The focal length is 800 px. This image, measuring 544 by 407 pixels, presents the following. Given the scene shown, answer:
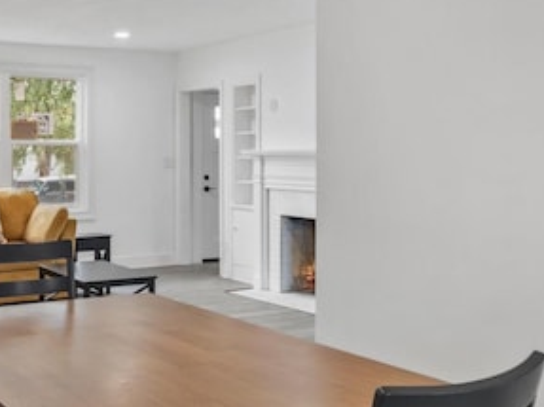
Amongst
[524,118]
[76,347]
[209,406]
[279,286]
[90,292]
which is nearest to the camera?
[209,406]

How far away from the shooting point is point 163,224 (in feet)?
30.1

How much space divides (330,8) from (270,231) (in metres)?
3.98

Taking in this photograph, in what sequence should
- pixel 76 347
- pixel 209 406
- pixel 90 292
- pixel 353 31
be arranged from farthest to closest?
pixel 90 292, pixel 353 31, pixel 76 347, pixel 209 406

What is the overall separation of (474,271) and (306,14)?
3.89 m

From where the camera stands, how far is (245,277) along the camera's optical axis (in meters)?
8.04

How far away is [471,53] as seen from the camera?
3.21 metres

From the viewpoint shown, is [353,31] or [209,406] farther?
[353,31]

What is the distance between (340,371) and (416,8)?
2.04 metres

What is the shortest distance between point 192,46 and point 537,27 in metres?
5.98

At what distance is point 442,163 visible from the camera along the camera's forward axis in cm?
334

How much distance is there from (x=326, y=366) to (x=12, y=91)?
7.11 m

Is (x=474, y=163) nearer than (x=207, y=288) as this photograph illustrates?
Yes

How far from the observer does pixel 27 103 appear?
8344 millimetres

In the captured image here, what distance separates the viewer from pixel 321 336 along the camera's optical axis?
13.0 ft

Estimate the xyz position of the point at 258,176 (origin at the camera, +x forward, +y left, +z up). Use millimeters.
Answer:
(7702, 131, 259)

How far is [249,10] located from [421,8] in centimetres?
324

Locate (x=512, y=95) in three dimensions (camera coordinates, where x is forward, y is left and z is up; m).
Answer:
(3.07, -0.91, 0.41)

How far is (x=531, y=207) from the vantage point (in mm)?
3030

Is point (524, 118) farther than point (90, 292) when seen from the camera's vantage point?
No

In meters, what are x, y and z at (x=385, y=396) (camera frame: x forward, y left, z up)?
(1.11, -0.15, -0.26)

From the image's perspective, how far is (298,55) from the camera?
7207 millimetres

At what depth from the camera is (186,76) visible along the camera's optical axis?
892 centimetres
